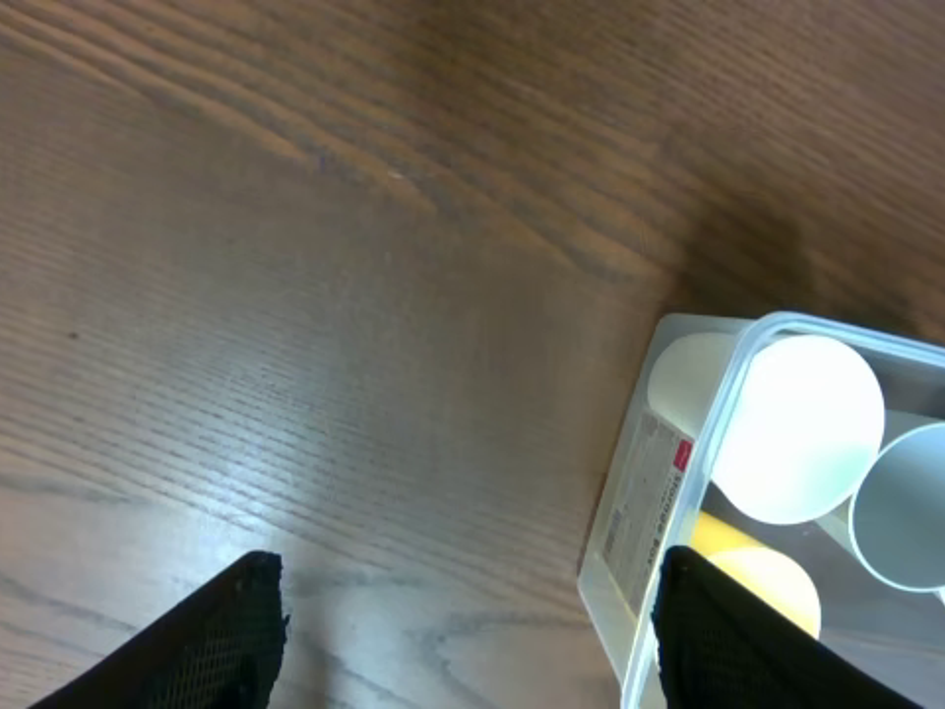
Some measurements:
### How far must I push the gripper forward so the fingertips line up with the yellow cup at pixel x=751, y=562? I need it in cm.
13.3 centimeters

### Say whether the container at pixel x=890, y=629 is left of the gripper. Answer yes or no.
no

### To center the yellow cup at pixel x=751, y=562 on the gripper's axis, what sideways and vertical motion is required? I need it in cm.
right by 12.5 centimeters; down by 12.5 centimeters

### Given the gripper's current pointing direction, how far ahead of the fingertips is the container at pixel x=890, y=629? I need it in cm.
20.7 centimeters

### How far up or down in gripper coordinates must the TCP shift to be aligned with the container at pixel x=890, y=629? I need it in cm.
down by 25.2 centimeters

